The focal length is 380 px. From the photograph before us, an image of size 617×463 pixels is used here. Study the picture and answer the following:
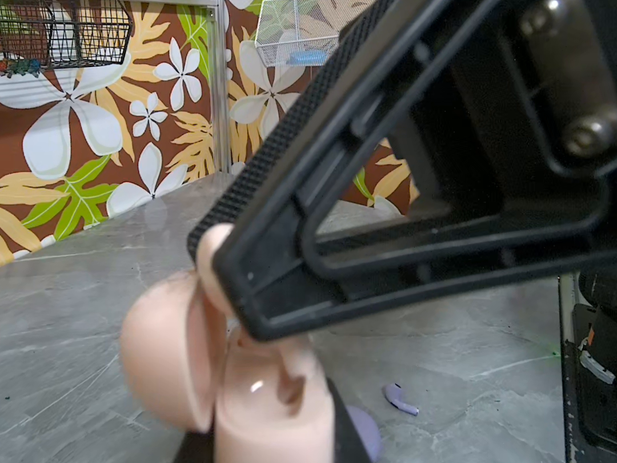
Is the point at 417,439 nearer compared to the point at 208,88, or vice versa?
the point at 417,439

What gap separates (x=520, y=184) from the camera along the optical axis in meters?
0.081

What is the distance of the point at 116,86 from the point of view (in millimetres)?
684

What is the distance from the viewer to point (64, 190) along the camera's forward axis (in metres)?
0.647

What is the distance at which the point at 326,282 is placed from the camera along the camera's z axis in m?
0.065

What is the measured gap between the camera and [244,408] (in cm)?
6.7

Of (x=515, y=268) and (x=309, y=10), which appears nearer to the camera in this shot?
(x=515, y=268)

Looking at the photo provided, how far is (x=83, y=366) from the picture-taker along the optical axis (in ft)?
1.327

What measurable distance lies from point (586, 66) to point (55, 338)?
0.522 meters

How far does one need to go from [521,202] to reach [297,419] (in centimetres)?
5.8

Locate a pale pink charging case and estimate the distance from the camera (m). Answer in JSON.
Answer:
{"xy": [273, 437], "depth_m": 0.062}

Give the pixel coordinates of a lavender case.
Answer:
(368,428)

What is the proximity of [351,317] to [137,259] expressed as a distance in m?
0.590

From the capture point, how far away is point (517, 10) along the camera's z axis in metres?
0.067

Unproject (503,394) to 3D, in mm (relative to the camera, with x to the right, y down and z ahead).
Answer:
(184, 143, 415)

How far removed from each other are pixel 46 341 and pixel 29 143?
330 millimetres

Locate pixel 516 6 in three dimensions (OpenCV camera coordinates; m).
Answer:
(0.035, -0.036, 0.066)

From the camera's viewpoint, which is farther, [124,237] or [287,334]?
[124,237]

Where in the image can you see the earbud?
(213,271)

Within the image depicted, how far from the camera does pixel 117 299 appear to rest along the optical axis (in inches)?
19.70
